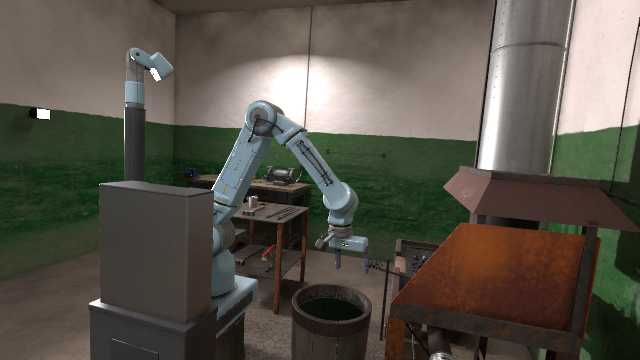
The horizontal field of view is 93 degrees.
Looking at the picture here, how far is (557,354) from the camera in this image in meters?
1.021

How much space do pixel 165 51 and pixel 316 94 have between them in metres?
2.234

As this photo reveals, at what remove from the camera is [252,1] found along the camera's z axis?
3.745 m

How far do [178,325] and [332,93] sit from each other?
11.289 feet

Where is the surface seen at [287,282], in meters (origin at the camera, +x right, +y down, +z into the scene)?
(-0.325, 1.025, 3.029)

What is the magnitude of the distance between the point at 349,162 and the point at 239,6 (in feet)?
8.081

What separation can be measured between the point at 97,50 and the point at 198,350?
12.484 ft

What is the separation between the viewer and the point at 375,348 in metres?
2.101

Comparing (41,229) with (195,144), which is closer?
(41,229)

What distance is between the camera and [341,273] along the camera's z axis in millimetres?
3339

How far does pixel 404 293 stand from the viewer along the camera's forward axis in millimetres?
1142

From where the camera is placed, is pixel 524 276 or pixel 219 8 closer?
pixel 524 276

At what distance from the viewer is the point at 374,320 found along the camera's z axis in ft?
8.038

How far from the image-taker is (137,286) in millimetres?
717

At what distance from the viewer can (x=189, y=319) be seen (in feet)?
2.291

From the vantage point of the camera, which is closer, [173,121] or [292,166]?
[292,166]

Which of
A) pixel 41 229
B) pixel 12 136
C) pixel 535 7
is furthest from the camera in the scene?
pixel 41 229

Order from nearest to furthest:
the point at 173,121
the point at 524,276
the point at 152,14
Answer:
the point at 524,276
the point at 152,14
the point at 173,121

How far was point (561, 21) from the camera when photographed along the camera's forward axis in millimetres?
1230

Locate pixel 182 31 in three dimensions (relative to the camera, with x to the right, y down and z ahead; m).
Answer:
(-1.951, -2.107, 4.297)

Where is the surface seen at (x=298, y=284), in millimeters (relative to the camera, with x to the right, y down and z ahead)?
(-213, 1035, 3001)

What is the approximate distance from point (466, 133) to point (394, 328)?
284.8 centimetres

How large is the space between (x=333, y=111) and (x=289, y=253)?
6.041ft
